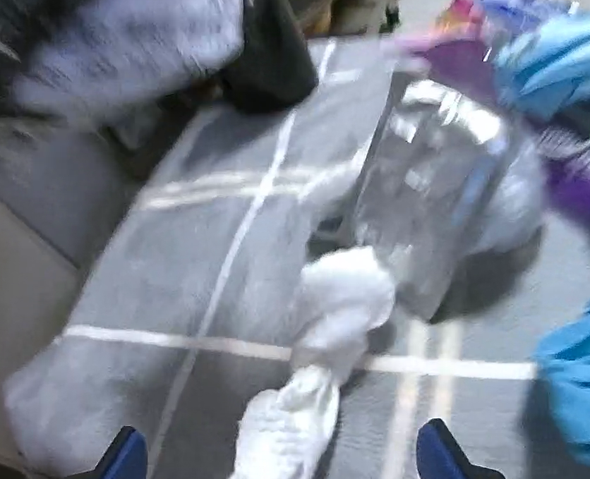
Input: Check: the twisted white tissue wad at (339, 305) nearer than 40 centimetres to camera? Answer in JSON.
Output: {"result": true}
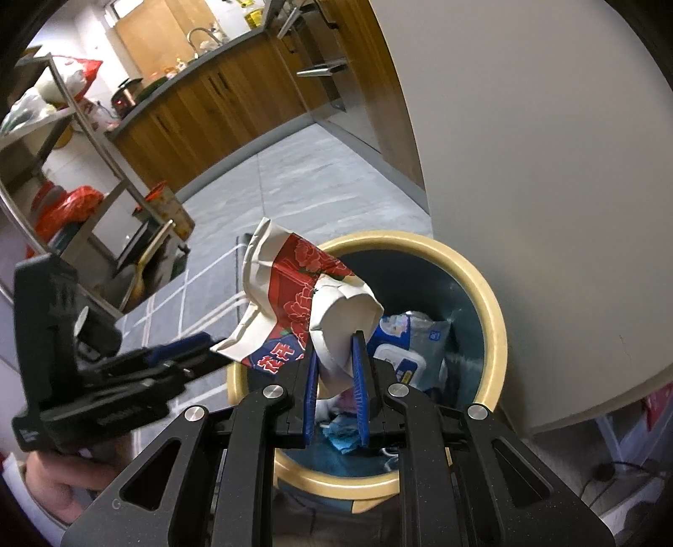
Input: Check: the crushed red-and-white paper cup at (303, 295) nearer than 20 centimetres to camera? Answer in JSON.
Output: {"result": true}
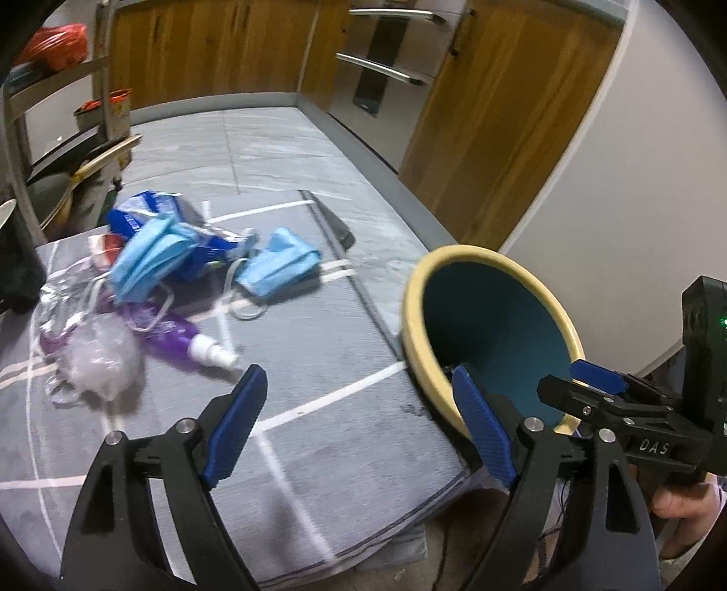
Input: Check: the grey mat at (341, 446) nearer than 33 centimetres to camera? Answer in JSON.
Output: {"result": true}
